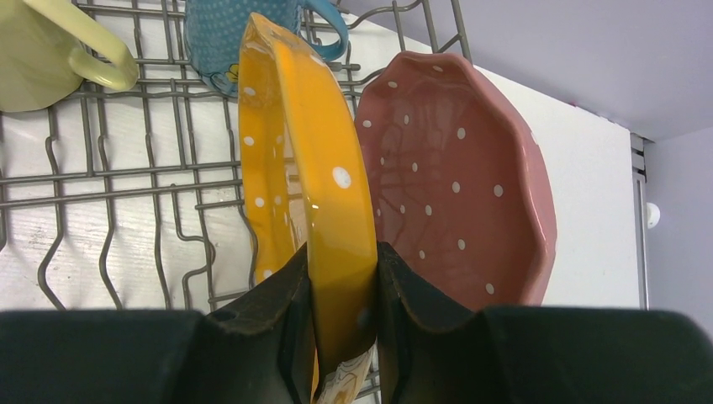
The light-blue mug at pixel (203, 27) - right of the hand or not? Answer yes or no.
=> No
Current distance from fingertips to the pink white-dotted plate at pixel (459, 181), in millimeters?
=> 89mm
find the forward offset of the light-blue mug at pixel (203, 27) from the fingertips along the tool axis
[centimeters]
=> 15.3cm
